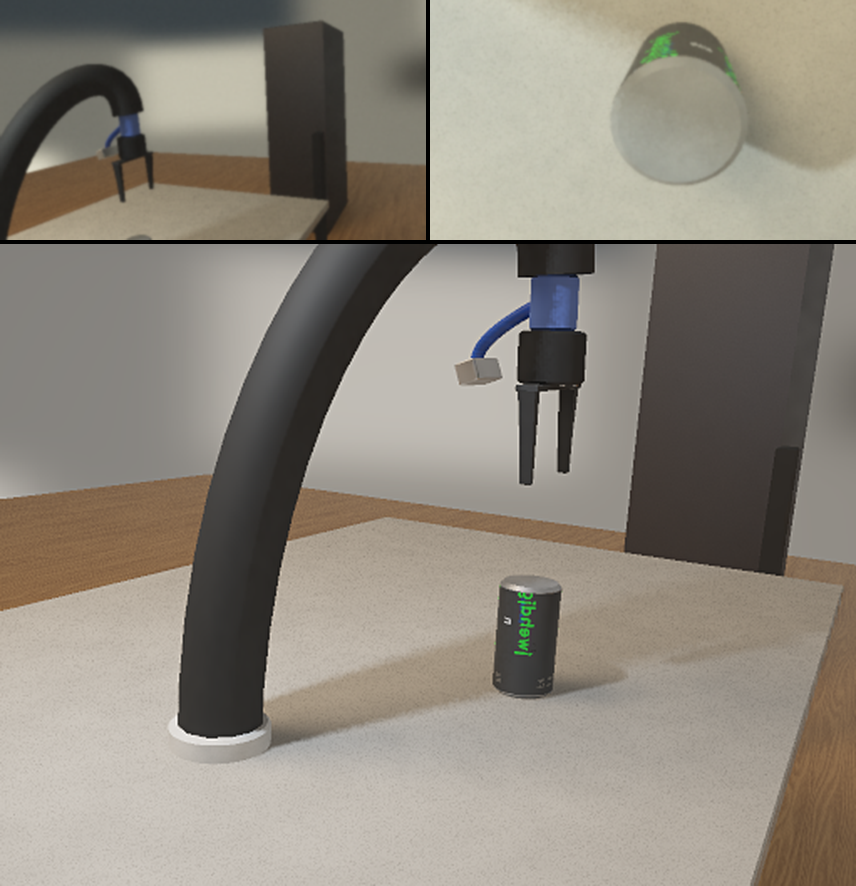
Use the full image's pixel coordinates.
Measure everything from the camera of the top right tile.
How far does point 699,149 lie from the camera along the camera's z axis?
0.216 metres

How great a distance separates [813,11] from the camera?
0.305 meters

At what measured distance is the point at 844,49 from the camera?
0.311 metres

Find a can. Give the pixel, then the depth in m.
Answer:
(679,108), 0.210 m

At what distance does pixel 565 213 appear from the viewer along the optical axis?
14.89 inches
